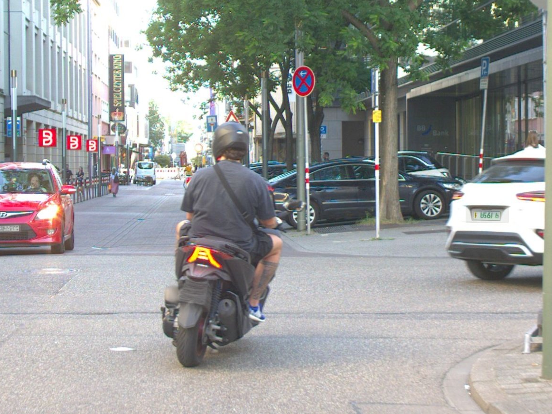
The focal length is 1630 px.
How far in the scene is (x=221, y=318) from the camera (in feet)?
35.9

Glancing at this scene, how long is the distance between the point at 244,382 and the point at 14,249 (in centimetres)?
1442

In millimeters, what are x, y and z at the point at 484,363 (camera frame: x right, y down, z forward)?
(1534, 1145, 12057)

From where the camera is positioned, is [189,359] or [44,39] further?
[44,39]

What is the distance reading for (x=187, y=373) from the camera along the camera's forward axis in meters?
11.1

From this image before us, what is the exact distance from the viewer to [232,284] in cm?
1083

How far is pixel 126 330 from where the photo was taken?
533 inches

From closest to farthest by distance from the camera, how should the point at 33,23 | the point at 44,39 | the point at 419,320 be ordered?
the point at 419,320 < the point at 33,23 < the point at 44,39

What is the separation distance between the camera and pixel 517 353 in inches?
474

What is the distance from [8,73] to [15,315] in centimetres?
4488

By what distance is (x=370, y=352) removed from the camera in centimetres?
1252

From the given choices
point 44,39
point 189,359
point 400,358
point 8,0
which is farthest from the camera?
point 44,39

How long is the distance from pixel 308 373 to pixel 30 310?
4701 mm

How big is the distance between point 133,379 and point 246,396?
0.98 meters

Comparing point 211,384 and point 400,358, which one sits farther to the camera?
point 400,358

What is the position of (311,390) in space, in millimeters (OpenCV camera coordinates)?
(229, 1174, 10570)

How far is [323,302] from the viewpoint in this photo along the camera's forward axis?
16.1m

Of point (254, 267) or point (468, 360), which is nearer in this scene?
point (254, 267)

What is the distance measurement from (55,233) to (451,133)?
3862cm

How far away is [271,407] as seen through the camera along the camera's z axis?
9.68 metres

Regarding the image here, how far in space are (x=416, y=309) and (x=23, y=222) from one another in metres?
10.6

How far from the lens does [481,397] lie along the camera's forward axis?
10.5m

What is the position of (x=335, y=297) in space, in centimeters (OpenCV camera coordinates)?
(61, 92, 1666)
